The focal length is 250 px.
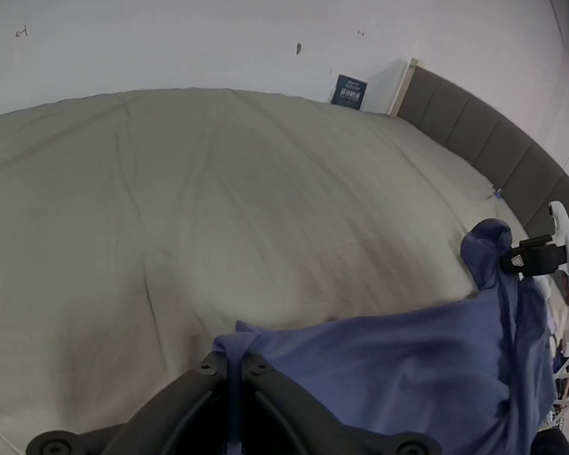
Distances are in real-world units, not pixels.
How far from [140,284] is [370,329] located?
199 millimetres

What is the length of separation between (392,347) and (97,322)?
0.249 m

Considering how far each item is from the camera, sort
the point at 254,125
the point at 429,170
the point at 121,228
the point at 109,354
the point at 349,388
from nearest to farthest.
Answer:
the point at 109,354
the point at 349,388
the point at 121,228
the point at 254,125
the point at 429,170

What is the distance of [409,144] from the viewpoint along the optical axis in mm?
768

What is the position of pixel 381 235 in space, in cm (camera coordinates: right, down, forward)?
(13.6, 0.9, 33.1)

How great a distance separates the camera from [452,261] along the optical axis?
0.355 meters

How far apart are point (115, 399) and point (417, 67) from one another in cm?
144.9

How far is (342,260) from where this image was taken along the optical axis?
270mm

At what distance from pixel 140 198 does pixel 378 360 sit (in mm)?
291

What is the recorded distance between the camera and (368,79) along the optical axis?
1.016 metres

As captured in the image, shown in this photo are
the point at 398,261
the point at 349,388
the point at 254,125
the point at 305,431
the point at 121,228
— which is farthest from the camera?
the point at 254,125

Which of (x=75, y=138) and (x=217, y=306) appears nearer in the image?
(x=217, y=306)

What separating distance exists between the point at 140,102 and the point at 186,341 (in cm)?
58.3

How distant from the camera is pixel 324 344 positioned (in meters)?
0.175

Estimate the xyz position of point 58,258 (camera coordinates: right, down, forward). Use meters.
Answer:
(-0.205, 0.026, 0.158)

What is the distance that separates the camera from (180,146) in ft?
1.150

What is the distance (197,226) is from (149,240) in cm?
5.2

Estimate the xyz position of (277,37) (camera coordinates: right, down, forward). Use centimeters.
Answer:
(1.2, -69.9, 74.4)

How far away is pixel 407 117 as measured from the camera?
1.049 metres

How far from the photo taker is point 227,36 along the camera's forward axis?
67.2 cm

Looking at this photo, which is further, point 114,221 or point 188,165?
point 188,165

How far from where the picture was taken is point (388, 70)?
1.012 m
